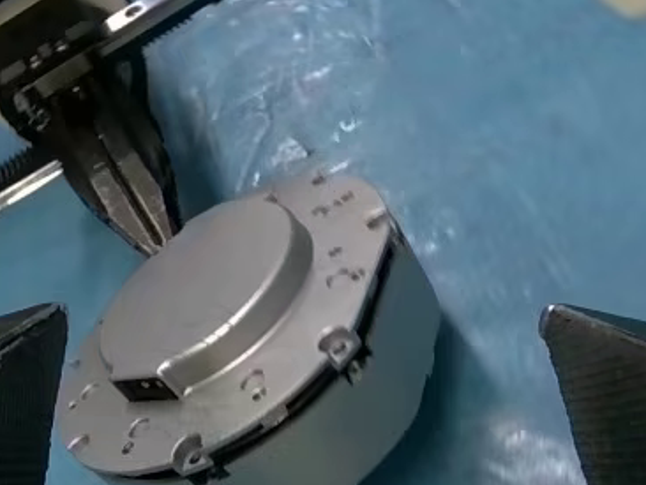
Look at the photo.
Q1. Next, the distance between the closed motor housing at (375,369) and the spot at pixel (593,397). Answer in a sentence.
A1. In the real scene, the closed motor housing at (375,369) and the spot at pixel (593,397) are separated by 6 centimetres, point to point.

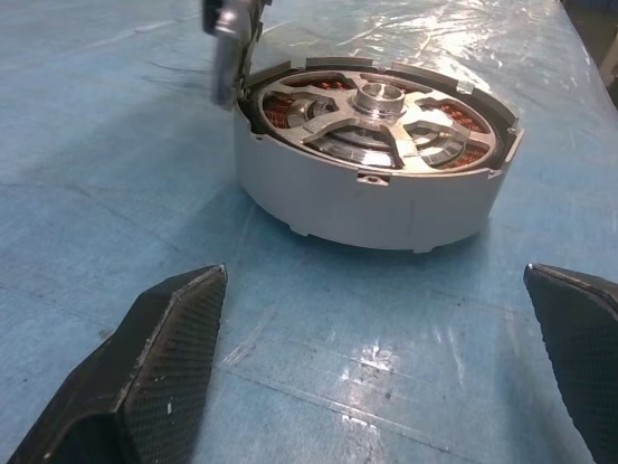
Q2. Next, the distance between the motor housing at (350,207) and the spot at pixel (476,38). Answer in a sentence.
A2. In the real scene, the motor housing at (350,207) and the spot at pixel (476,38) are separated by 30 centimetres, point to point.

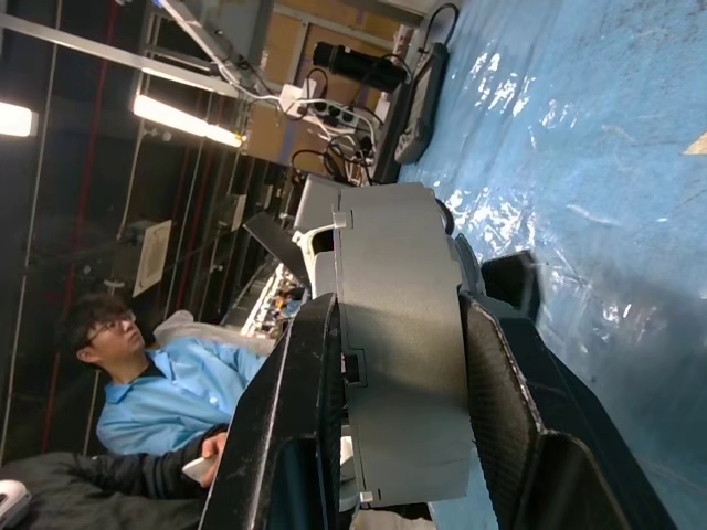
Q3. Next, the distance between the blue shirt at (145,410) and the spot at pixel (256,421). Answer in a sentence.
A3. In the real scene, the blue shirt at (145,410) and the spot at pixel (256,421) are separated by 112 centimetres, point to point.

